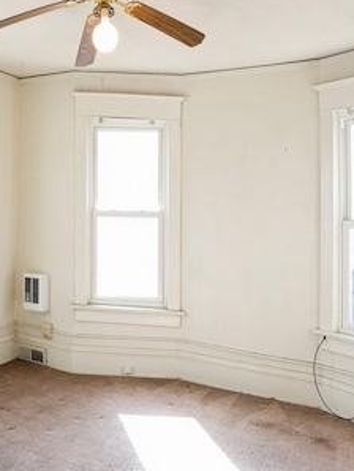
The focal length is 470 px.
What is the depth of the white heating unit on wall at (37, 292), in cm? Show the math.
Endpoints: (35, 272), (35, 312)
Actual size ≈ 33.3 cm
Size in the image = 312 − 272 = 40 px
Depth = focal length × actual size / size in the image = 470 × 33.3 / 40 = 391.3 cm
